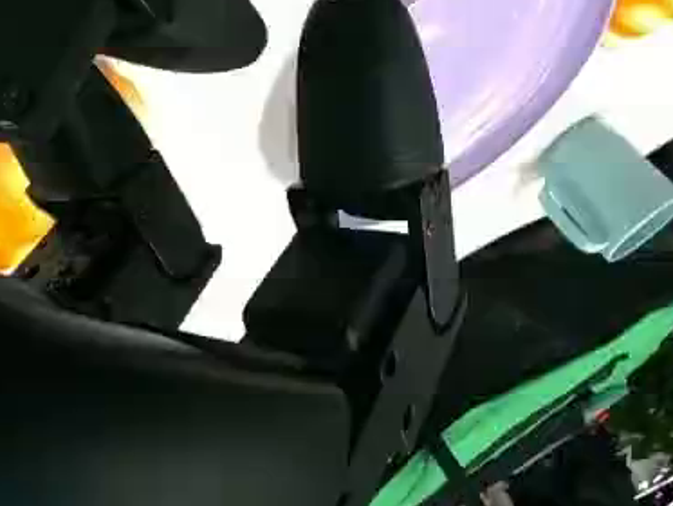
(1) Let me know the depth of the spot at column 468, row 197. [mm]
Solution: 542 mm
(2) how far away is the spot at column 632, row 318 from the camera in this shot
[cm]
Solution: 104.2 cm
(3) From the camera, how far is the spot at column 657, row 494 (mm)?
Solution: 4078 mm
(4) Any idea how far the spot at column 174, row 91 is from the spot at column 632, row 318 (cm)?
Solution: 93.4 cm
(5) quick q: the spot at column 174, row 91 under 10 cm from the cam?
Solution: no
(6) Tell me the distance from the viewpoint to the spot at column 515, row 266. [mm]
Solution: 1061 mm
